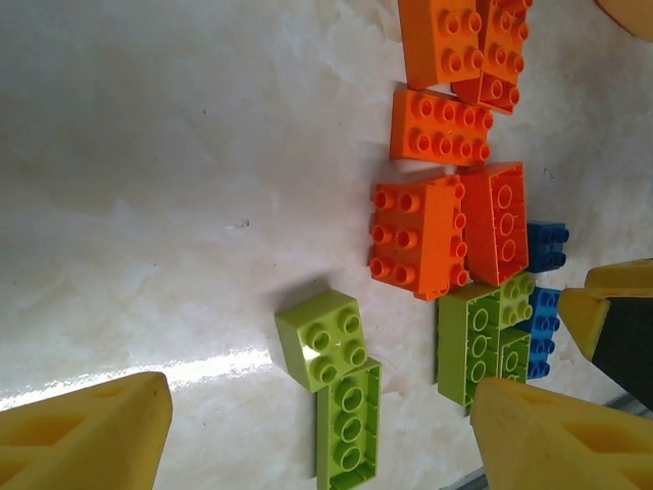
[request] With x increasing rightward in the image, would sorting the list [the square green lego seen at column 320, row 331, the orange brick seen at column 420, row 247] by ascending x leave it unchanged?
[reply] yes
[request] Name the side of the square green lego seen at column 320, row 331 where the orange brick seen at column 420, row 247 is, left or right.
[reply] right
